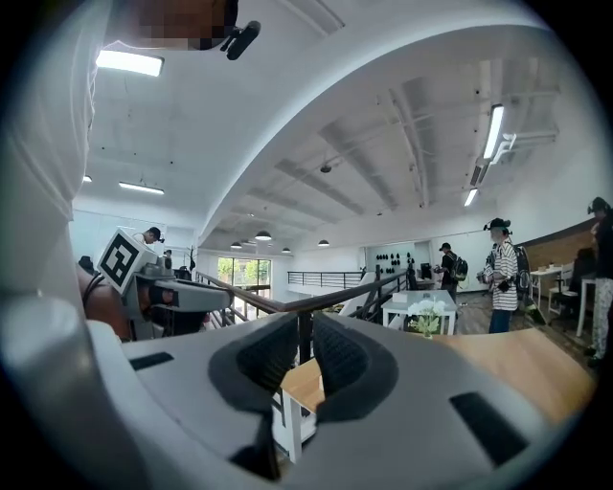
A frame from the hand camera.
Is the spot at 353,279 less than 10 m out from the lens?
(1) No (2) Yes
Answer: 2
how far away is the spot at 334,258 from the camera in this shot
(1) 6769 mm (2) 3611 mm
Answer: 1
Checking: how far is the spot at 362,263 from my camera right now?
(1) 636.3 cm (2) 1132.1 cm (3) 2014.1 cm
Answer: 1
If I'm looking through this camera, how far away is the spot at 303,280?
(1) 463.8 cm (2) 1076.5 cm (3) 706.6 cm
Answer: 3
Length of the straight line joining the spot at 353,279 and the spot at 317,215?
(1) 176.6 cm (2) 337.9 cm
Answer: 2
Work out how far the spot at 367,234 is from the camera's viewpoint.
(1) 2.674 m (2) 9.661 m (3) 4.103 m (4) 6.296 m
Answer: 4
